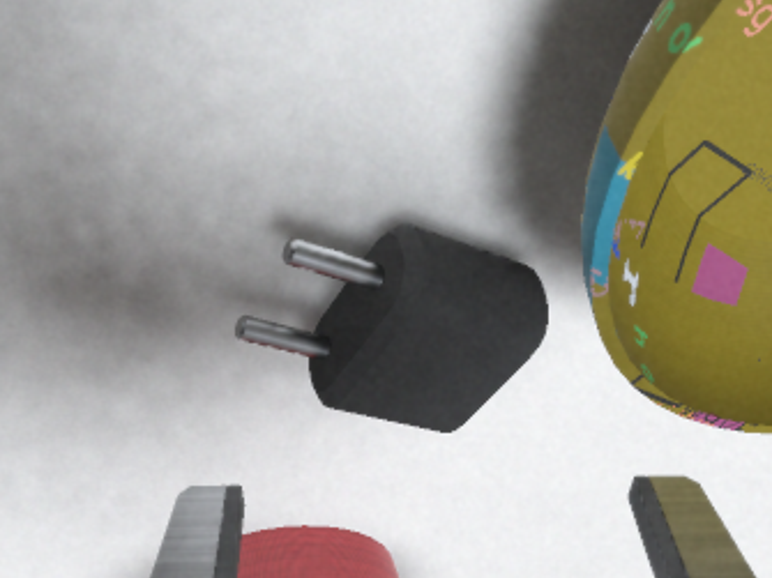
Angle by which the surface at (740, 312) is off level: 48 deg
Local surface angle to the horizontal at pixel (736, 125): 0 deg
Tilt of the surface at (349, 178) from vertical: 90 deg
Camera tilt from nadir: 47 deg
